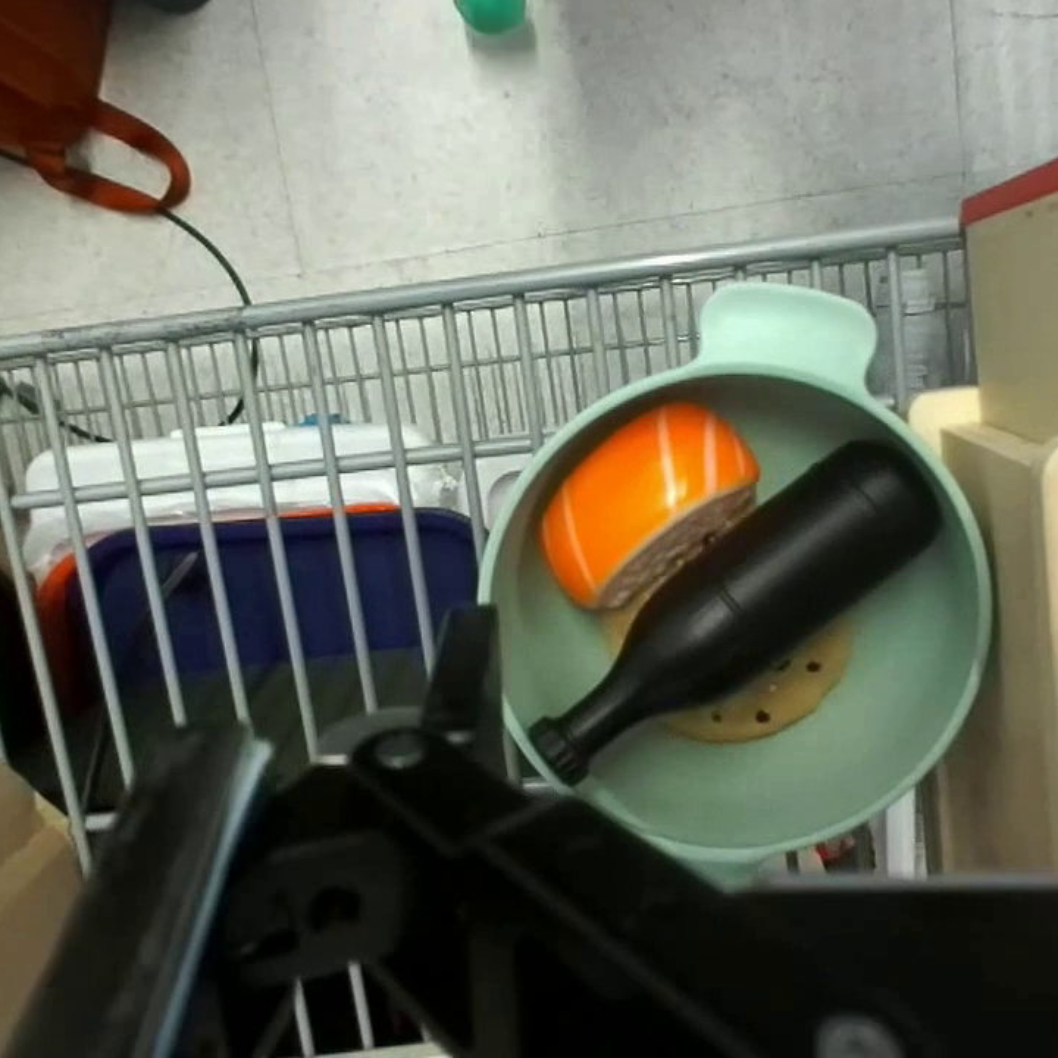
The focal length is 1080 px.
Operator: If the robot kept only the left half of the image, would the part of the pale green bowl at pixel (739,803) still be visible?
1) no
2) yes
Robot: 1
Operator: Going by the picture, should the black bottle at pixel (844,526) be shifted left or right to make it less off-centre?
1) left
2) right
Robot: 1
